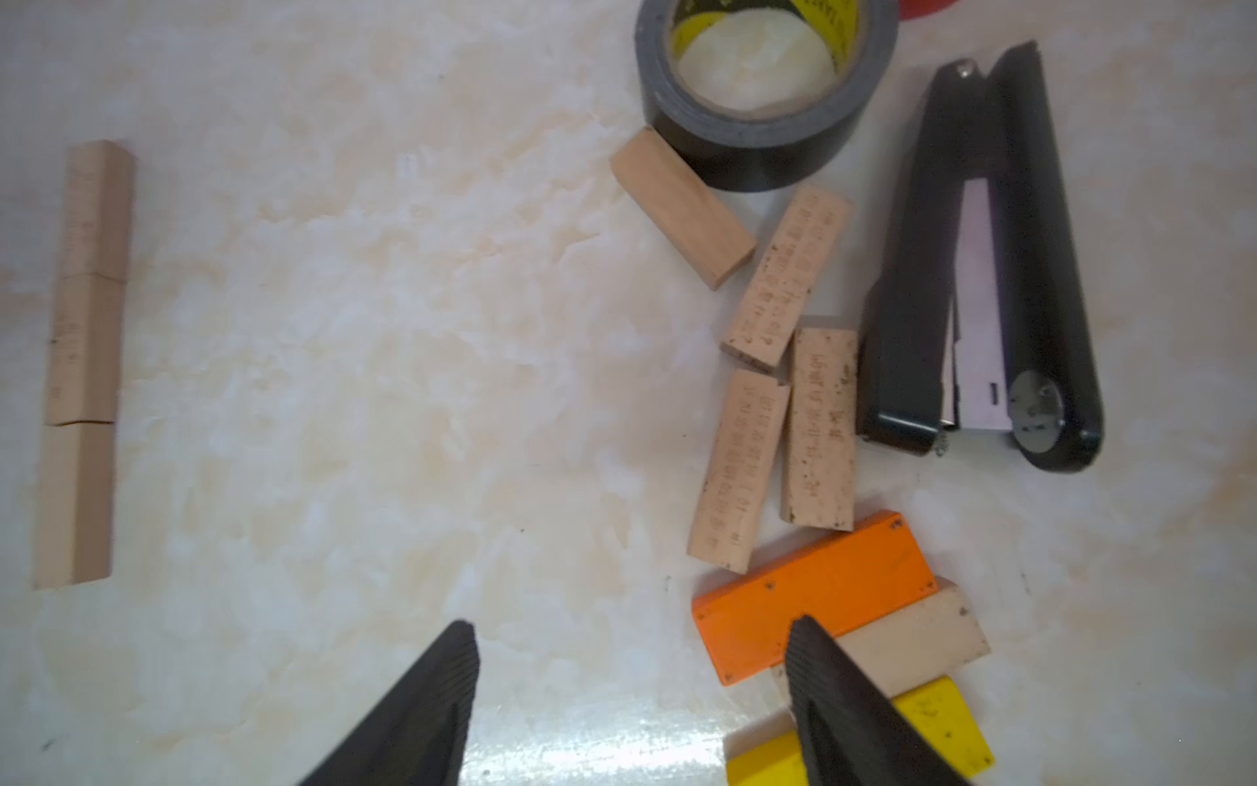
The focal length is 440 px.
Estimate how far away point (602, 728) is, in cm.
18.7
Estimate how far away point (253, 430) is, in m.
0.228
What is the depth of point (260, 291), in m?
0.239
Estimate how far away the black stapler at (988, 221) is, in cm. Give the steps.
Physical size ~ 13.8 cm
Opposite edges: (979, 428), (996, 63)
Size in pixels = sqrt((996 - 979)**2 + (428 - 63)**2) = 365 px
Distance from the camera = focal length * physical size / size in pixels = 440 * 13.8 / 365 = 16.6 cm
